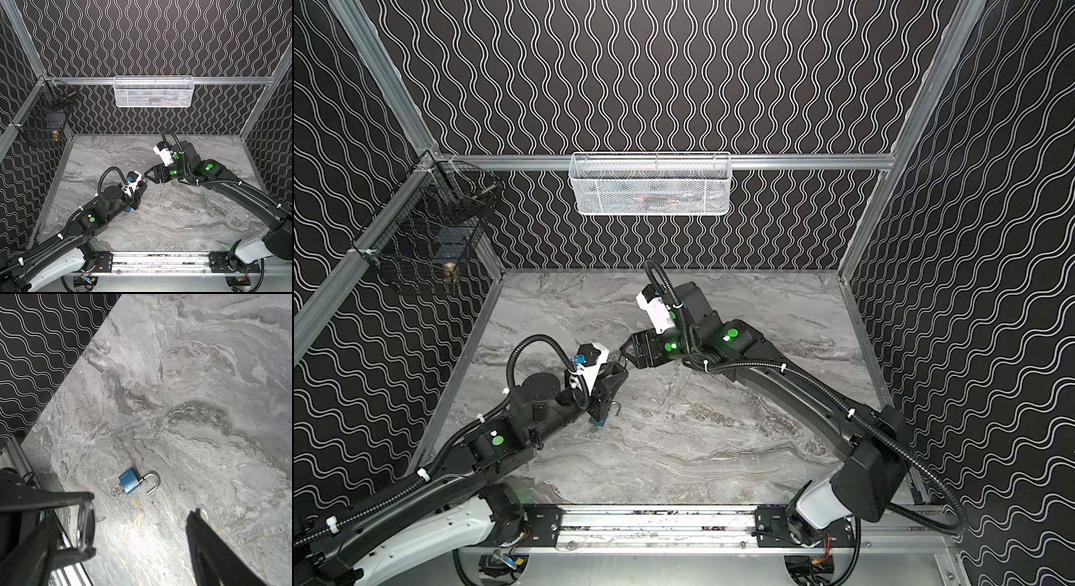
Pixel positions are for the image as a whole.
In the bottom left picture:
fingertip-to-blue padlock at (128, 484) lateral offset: right by 17 millimetres
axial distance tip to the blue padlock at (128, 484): 205 millimetres
